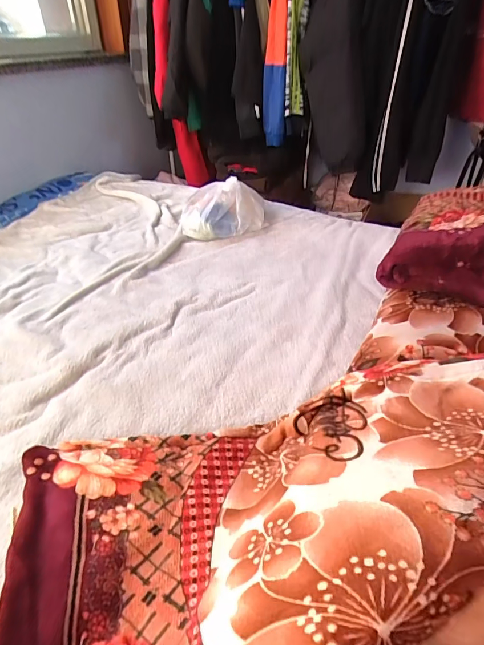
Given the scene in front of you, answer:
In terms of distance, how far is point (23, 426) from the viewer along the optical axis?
0.59 metres

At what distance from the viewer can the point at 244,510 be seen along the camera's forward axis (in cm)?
46.0

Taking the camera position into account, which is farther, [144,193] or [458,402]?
[144,193]

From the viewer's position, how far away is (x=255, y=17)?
93.7 centimetres

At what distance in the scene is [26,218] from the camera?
106.8cm

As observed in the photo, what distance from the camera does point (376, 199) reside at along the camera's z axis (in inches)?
56.63

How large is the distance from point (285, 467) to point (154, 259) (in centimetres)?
61.1

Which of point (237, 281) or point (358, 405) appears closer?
point (358, 405)

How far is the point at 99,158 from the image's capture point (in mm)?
1445

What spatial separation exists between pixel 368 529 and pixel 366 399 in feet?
0.62

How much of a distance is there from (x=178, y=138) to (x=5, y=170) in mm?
594

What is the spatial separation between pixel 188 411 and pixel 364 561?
1.175 feet

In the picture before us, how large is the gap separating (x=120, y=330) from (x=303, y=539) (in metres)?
0.52

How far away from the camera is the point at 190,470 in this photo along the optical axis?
1.669 feet

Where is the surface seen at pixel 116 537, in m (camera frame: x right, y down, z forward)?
(-0.145, 0.248, 0.445)

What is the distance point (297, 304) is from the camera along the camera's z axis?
2.673ft

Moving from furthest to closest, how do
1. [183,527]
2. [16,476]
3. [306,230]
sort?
[306,230] → [16,476] → [183,527]

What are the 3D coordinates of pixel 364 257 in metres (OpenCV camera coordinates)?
(0.306, -0.161, 0.962)

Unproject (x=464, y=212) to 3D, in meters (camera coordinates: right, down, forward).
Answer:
(0.461, -0.227, 0.799)

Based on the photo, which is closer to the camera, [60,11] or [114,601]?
[114,601]

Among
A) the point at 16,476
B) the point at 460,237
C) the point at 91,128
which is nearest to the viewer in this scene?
the point at 16,476

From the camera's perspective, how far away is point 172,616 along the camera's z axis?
37.6cm

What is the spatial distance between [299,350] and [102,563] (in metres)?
0.44
